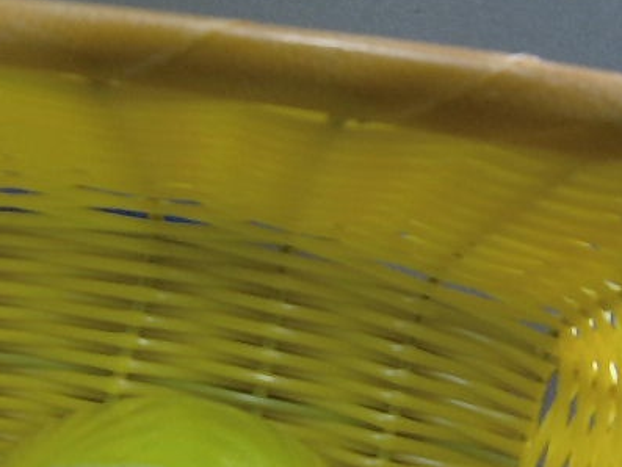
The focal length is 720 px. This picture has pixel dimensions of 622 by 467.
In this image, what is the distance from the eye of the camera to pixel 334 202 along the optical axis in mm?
143

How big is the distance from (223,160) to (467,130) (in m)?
0.05

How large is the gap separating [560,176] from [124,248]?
0.10m

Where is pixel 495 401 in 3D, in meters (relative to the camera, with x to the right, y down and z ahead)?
(0.042, 0.038, 0.163)

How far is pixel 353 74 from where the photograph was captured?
0.11 meters

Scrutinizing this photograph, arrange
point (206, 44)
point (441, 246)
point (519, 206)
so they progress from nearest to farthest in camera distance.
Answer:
point (206, 44) < point (519, 206) < point (441, 246)

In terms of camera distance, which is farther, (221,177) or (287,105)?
(221,177)

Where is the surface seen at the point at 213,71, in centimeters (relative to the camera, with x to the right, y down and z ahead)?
(-1.4, -2.4, 10.8)

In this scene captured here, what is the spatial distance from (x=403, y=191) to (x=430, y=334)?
4.3 centimetres

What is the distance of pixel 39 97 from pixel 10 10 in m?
0.02

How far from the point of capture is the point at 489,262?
0.15m

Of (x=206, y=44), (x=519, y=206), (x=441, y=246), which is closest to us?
(x=206, y=44)

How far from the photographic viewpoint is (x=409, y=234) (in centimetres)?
14.9

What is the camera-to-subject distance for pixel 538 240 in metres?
0.14

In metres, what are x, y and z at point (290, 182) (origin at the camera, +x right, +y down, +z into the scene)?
(-0.004, -0.010, 0.138)

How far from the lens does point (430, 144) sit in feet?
0.38

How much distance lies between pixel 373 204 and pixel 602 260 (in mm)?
45

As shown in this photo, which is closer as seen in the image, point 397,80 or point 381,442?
point 397,80

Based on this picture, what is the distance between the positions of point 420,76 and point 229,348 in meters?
0.08

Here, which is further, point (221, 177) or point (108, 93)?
point (221, 177)

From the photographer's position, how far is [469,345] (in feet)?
0.54

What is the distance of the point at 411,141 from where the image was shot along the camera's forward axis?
0.383 feet

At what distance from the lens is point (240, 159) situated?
0.13 m
